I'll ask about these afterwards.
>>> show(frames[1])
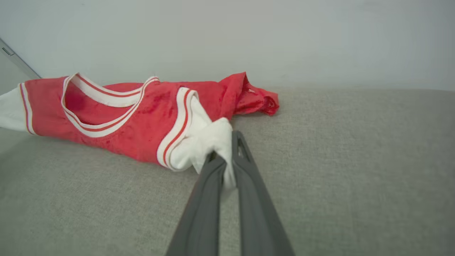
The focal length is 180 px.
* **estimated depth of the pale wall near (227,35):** 401 millimetres
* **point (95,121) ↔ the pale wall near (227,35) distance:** 324 millimetres
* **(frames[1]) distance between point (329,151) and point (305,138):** 29 millimetres
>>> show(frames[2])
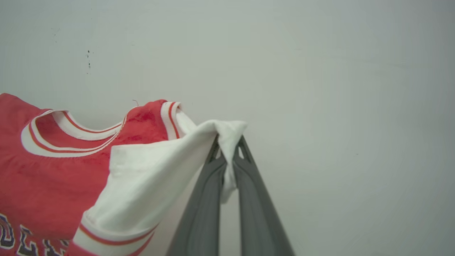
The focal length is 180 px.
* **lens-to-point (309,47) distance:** 289 millimetres
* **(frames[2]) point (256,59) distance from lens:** 304 millimetres
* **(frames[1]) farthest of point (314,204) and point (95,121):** point (95,121)
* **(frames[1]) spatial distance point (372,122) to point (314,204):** 139 millimetres
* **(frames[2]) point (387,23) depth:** 267 millimetres
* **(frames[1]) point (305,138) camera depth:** 206 millimetres
